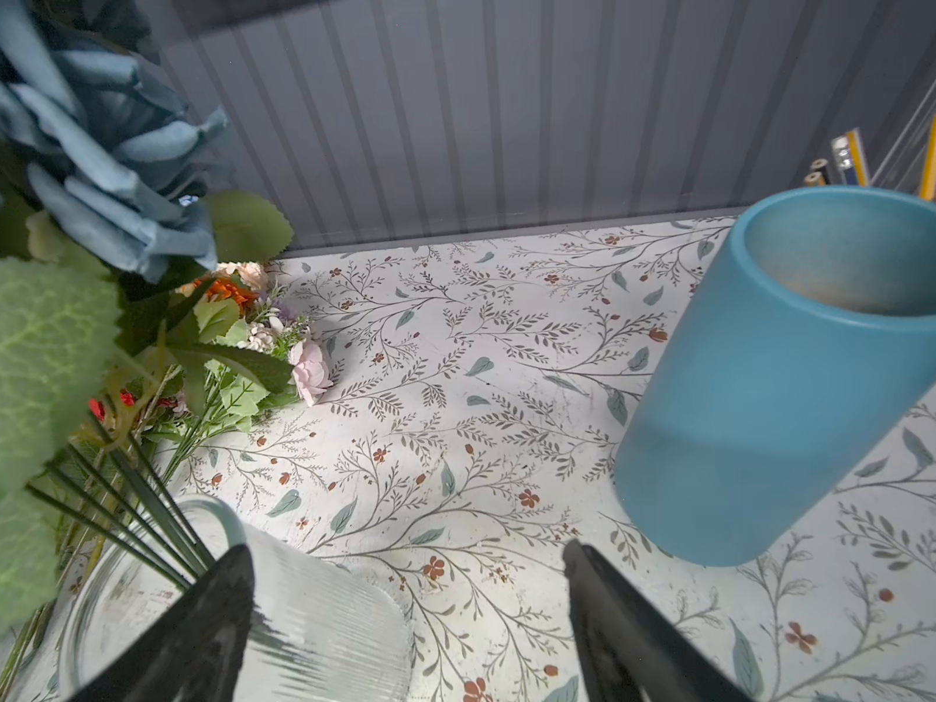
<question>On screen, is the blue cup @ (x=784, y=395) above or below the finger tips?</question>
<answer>above</answer>
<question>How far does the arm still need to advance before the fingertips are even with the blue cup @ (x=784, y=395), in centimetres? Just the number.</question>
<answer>6</answer>
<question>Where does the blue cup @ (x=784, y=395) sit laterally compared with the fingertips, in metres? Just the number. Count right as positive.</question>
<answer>+0.14</answer>
